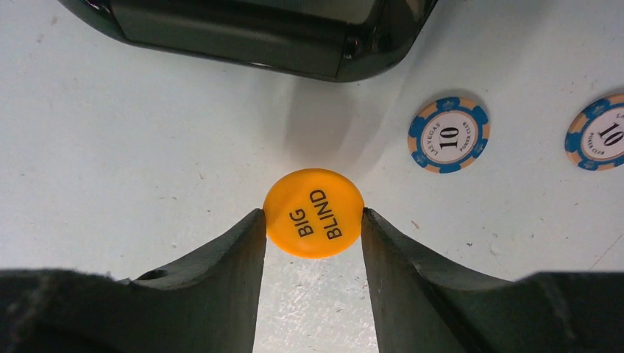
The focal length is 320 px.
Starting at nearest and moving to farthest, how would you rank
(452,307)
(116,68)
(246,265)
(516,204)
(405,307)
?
(452,307)
(405,307)
(246,265)
(116,68)
(516,204)

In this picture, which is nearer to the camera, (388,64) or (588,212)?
(388,64)

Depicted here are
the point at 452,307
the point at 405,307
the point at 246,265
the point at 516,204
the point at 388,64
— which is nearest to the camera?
the point at 452,307

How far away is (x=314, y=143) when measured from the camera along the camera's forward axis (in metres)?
0.16

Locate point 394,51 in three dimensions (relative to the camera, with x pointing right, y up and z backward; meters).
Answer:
(0.031, 0.048, -0.121)

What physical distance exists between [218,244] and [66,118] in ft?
0.41

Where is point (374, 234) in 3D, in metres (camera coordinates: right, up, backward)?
(0.022, -0.021, -0.115)

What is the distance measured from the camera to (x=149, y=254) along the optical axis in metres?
0.20

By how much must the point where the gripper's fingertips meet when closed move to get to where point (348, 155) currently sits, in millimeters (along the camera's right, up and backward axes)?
(18, 29, -17)

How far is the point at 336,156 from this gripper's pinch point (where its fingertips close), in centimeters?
3.5

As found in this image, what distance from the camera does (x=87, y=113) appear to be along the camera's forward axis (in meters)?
0.16

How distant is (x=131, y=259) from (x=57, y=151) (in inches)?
3.06

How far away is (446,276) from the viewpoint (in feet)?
0.23

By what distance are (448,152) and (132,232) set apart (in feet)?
0.62

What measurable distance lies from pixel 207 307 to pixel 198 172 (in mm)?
119

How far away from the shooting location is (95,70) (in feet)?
0.49

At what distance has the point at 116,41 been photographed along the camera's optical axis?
0.469 feet

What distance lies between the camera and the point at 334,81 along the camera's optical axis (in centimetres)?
13.8

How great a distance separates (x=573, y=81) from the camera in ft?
0.48

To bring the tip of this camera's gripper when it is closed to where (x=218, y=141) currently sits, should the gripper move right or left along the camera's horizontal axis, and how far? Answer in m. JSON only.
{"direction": "left", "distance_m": 0.049}

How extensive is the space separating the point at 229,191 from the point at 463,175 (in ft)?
0.42

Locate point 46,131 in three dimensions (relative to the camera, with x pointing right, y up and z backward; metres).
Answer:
(-0.140, 0.024, -0.163)

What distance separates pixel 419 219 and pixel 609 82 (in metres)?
0.11

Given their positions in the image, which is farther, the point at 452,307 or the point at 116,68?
the point at 116,68

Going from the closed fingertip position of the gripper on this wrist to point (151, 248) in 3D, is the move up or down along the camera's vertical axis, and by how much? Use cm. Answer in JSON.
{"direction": "down", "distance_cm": 2.8}

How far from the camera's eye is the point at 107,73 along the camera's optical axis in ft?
0.49

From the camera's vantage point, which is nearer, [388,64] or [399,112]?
[388,64]
